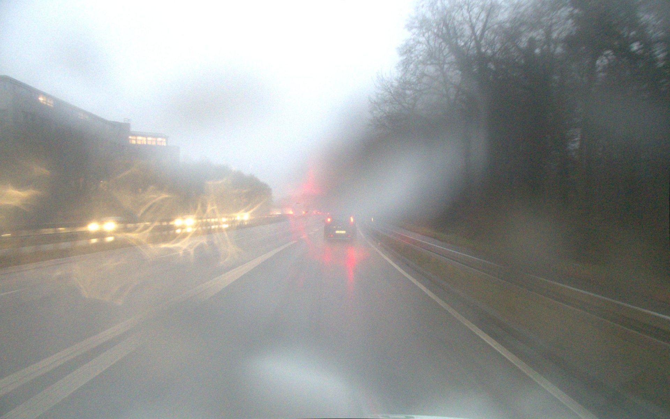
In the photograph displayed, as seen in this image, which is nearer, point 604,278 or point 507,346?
point 507,346

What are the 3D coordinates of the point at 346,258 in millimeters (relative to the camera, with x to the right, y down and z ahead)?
(299, 2412, 27329)

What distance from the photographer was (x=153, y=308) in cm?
855

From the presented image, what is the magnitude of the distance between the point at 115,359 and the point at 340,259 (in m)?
21.7

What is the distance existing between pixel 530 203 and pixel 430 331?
2593cm

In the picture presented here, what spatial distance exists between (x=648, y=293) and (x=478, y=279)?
4022mm

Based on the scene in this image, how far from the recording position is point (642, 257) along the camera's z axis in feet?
48.8

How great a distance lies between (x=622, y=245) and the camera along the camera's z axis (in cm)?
1651

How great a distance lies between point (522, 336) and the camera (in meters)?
7.07

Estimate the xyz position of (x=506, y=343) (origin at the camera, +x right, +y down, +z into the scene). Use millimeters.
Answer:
(1982, 1563, 6713)

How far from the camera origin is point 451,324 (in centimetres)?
795

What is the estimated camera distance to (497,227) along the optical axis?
102 ft

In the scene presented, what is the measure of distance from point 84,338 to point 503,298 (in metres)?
6.29

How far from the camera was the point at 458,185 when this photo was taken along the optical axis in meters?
52.2

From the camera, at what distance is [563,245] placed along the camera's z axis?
62.9 feet

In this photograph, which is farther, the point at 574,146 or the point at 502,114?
the point at 502,114

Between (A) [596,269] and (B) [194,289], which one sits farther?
(A) [596,269]

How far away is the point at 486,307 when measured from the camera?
9.09 metres

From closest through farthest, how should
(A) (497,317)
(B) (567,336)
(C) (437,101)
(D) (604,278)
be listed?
1. (B) (567,336)
2. (A) (497,317)
3. (D) (604,278)
4. (C) (437,101)

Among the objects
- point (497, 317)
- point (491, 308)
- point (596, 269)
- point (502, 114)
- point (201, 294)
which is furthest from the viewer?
point (502, 114)

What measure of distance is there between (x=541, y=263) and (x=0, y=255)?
1701 centimetres

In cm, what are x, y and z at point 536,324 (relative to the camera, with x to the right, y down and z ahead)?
(257, 147, 737)

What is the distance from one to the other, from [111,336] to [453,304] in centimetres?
545
